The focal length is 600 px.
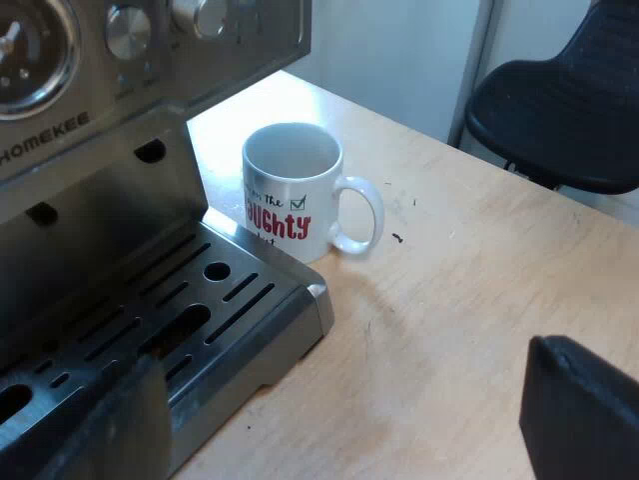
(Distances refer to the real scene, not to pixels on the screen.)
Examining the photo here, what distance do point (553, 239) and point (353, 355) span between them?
237 mm

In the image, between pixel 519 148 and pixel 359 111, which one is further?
pixel 519 148

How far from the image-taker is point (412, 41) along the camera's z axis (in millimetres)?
1345

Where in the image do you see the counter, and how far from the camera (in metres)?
(479, 280), 0.522 metres

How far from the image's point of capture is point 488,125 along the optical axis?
109.3 centimetres

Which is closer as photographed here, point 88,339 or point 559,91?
point 88,339

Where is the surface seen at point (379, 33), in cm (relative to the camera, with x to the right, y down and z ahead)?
(11.9, -50.4, 138.5)

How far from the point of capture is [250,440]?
40.3 centimetres

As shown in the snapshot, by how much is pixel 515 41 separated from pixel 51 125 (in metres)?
1.22

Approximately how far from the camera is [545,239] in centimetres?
56.5

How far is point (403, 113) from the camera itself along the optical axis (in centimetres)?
147.4

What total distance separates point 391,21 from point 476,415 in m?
1.12

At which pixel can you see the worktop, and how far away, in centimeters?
(469, 300), 50.5 centimeters

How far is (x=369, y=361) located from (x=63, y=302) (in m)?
0.22

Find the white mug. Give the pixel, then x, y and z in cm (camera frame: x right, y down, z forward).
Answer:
[295, 190], at (-2.5, -4.9, 45.6)

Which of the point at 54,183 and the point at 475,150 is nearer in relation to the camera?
the point at 54,183

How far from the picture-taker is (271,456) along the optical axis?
0.40 m

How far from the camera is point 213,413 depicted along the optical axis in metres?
0.38

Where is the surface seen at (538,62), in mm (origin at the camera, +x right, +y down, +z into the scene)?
(434, -397, 1257)

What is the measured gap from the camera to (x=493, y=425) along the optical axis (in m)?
0.42

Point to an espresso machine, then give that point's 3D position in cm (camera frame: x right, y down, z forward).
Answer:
(110, 215), at (-14.4, -2.6, 40.2)
